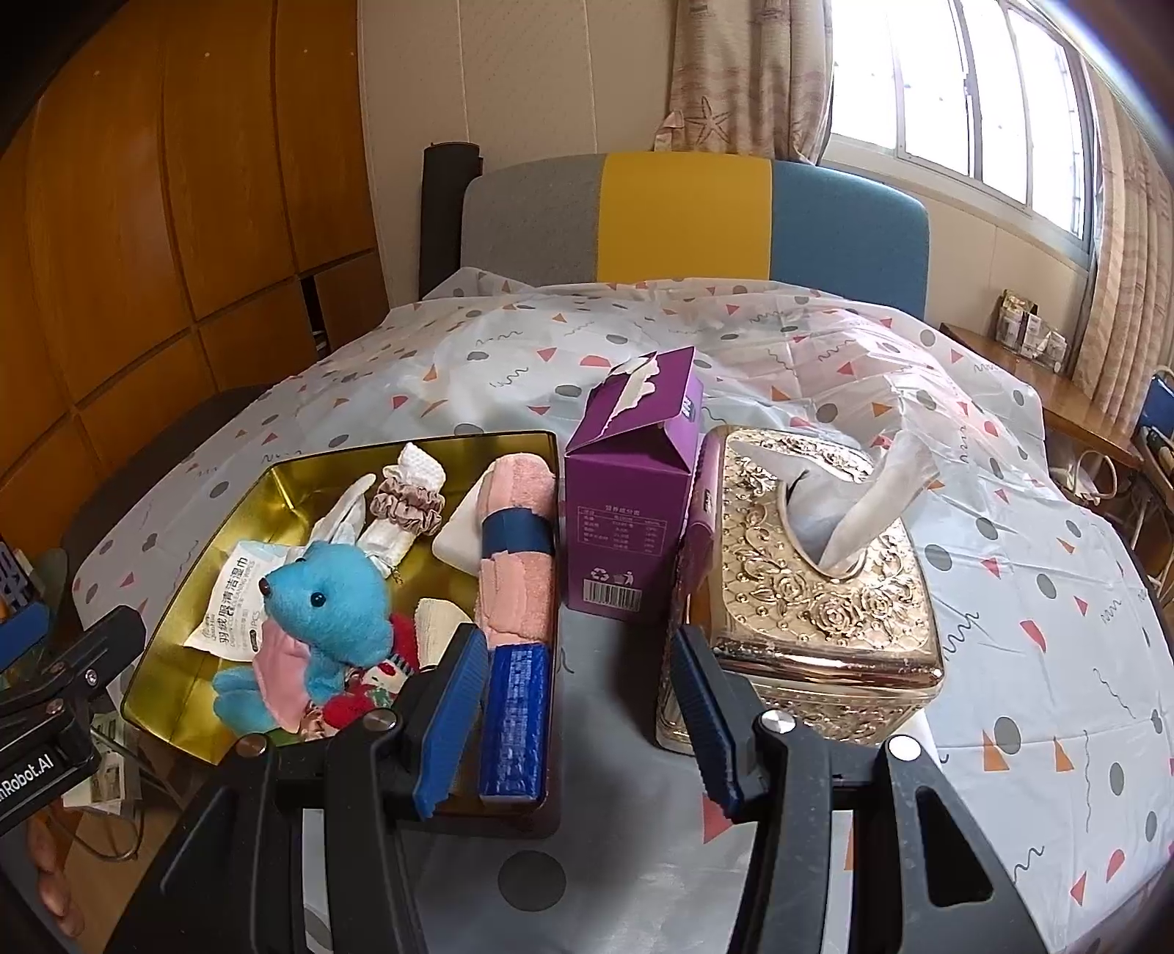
**Question:** If the blue plush at pixel x=331, y=609 were picked up and set down at the purple carton at pixel x=632, y=506, which way would it have moved across the image: left or right?
**Answer:** right

**Question:** Getting the gold tin at pixel x=265, y=519 to the pink towel roll at pixel x=514, y=543 means moving it which way on screen, right or left?
**Answer:** right

**Question:** Would a finger opening of 3 centimetres be wide enough for the purple carton at pixel x=632, y=506?
**Answer:** nope

**Question:** To be at the blue plush at pixel x=331, y=609, must the gold tin at pixel x=265, y=519 go farther from the camera or closer to it?
**Answer:** closer

**Question:** compared to the gold tin at pixel x=265, y=519, is the purple carton at pixel x=632, y=506 farther from or closer to the camera?
**Answer:** closer

